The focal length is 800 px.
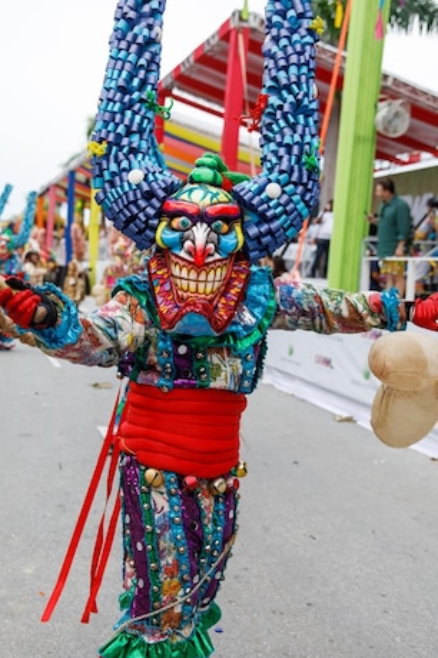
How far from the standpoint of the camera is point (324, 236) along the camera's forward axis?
12.7 m

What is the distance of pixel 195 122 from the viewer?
18.5 m

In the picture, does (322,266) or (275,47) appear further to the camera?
(322,266)

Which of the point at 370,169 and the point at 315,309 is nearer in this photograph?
the point at 315,309

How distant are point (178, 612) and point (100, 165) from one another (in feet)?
4.49

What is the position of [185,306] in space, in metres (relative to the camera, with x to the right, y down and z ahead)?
(-0.09, -0.06, 2.23)

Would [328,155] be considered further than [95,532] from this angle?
Yes

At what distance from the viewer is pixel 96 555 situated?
2.62 meters

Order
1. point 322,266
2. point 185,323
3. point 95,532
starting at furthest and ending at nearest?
point 322,266
point 95,532
point 185,323

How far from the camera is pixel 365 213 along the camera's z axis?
10.0 meters

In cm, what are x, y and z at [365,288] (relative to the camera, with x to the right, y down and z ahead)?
(180, -50, 988)

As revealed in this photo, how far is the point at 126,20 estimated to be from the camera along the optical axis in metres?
2.45

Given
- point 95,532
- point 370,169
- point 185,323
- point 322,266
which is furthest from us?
point 322,266

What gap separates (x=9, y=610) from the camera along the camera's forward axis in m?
3.36

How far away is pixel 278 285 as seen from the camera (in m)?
2.54

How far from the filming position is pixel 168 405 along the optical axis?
2360mm

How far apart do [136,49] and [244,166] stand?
17.3 metres

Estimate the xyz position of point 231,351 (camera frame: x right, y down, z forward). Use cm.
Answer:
(4, 7, 237)

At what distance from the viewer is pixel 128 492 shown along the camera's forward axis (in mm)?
2393

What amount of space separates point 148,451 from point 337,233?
8.00 m

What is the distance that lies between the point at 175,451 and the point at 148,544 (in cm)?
30

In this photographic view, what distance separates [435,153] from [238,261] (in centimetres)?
1394

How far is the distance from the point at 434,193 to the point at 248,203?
12986mm
